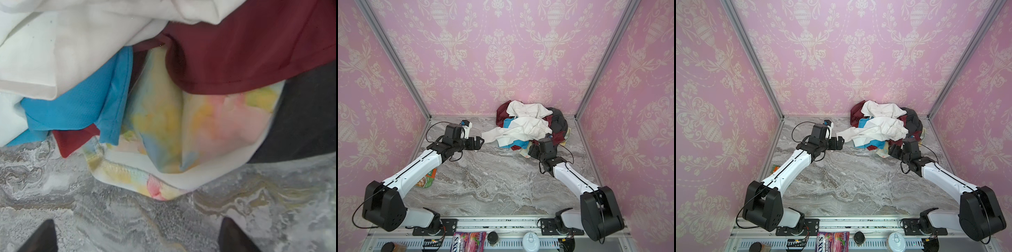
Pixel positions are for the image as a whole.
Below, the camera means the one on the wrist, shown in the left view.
- What distance is the pale patterned fabric at <190, 126> from the robot's fingertips in mm?
= 67
